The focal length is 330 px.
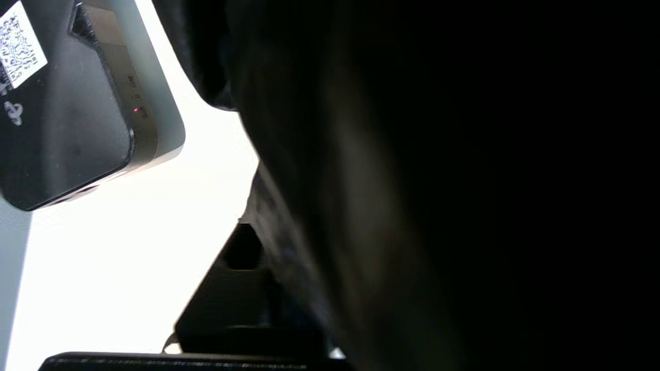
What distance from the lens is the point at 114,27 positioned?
0.457ft

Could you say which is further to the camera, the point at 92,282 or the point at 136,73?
the point at 92,282

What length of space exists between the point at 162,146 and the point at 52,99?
0.048 m

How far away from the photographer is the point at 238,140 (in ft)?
0.515

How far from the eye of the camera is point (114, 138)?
13.6 cm

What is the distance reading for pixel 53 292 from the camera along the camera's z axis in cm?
23.3

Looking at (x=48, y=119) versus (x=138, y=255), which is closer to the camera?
(x=48, y=119)

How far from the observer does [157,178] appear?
0.178m

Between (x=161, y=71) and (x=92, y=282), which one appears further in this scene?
(x=92, y=282)

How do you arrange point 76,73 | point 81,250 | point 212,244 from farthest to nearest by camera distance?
point 81,250 > point 212,244 > point 76,73

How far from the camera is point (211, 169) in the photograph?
0.544 ft

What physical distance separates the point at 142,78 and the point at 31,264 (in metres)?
0.189

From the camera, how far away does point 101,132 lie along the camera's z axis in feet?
0.453

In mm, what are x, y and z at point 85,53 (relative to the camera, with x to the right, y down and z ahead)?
(-101, -55, 135)

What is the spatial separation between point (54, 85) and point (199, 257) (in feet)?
0.341

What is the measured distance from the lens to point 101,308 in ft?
0.709

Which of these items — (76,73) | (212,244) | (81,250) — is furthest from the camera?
(81,250)

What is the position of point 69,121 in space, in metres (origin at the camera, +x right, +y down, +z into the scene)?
(-0.115, -0.029, 0.144)

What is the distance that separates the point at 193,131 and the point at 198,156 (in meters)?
0.013

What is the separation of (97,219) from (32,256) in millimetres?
82

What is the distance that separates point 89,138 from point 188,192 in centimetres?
5.0

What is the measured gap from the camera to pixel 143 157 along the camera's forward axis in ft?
0.474

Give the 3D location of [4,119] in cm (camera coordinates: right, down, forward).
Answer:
(-16.3, -3.4, 16.4)
